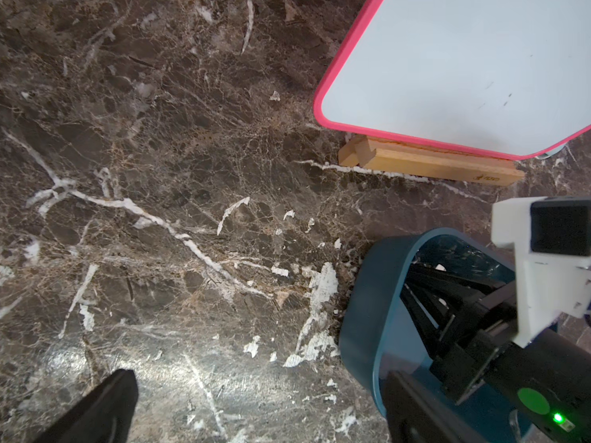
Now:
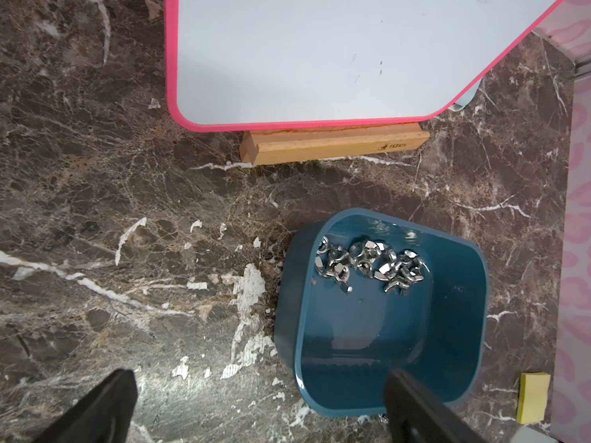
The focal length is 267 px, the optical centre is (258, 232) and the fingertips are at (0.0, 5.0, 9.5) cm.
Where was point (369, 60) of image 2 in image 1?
[502, 91]
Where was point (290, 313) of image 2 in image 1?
[360, 319]
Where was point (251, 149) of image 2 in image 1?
[365, 152]
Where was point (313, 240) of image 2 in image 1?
[407, 250]
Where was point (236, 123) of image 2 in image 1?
[360, 126]
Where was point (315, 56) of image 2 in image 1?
[458, 77]
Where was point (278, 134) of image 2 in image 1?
[390, 144]
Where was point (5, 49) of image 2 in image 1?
[169, 24]
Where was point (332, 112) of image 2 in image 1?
[445, 133]
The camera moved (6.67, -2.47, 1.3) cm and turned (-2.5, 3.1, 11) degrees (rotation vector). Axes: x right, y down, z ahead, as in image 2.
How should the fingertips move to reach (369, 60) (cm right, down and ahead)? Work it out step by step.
Match in image 1: (502, 91)
Lens distortion: small
Corrected for the turn = (502, 91) rotated by (2.5, -3.1, -11) degrees = (452, 40)
Shift in x = 452 - 369 = 83 px
Pixels from centre = 452 - 258 = 194 px
Depth = (focal length * move right - pixels from centre * move ahead) / shift = (267 * 6.67 - 194 * 1.3) / 83 = (1780.89 - 252.2) / 83 = 1528.69 / 83 = 18.4 cm
Right of the camera: about 7.6 cm
Down from the camera: about -11.1 cm
Offset = (right, down, depth) - fingertips = (7.6, -11.1, 18.4) - (0.0, 5.0, 9.5) = (7.6, -16.1, 8.9) cm
Between the fingers? no
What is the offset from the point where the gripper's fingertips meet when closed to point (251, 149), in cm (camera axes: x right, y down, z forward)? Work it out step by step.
Match in image 1: (365, 152)
Lens distortion: small
Corrected for the turn = (365, 152) rotated by (2.5, -3.1, -11) degrees = (332, 123)
Shift in x = 332 - 251 = 81 px
Pixels from centre = 332 - 258 = 74 px
Depth = (focal length * move right - pixels from centre * move ahead) / shift = (267 * 6.67 - 74 * 1.3) / 81 = (1780.89 - 96.2) / 81 = 1684.69 / 81 = 20.8 cm
Right of the camera: about -0.6 cm
Down from the camera: about -6.1 cm
Offset = (right, down, depth) - fingertips = (-0.6, -6.1, 20.8) - (0.0, 5.0, 9.5) = (-0.6, -11.1, 11.3) cm
Between the fingers? no
